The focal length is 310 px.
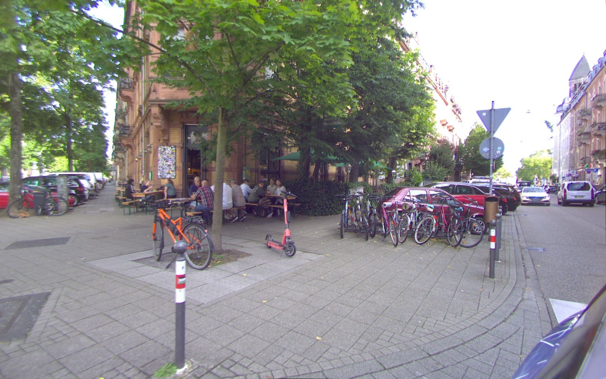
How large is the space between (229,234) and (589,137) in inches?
2335

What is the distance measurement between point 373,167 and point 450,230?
10.2 meters

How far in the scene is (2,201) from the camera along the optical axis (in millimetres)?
12990

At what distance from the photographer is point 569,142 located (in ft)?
215

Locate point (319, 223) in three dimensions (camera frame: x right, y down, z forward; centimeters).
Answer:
(65, 115, 990)

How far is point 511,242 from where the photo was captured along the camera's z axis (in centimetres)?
837

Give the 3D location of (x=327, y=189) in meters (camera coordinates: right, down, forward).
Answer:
(1.15, 0.15, 12.69)

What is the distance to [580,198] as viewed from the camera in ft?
74.8

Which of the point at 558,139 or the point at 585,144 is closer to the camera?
the point at 585,144

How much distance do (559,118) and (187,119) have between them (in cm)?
9523

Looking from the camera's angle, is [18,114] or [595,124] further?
[595,124]

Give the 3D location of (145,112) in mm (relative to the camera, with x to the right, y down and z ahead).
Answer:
(-7327, -3361, 15005)

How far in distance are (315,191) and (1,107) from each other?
47.2 feet

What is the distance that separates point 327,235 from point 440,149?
35.8 m

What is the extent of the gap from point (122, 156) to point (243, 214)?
1220 inches

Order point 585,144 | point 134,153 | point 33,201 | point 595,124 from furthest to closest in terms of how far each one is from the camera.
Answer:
point 585,144, point 595,124, point 134,153, point 33,201

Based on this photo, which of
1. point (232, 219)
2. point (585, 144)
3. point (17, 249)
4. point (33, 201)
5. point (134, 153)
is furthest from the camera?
point (585, 144)

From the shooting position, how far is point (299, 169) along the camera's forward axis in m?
12.6

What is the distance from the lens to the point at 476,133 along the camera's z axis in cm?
6206

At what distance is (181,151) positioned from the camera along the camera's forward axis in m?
14.0

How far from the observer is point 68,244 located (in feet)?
21.4

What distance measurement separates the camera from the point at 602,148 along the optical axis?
3845cm
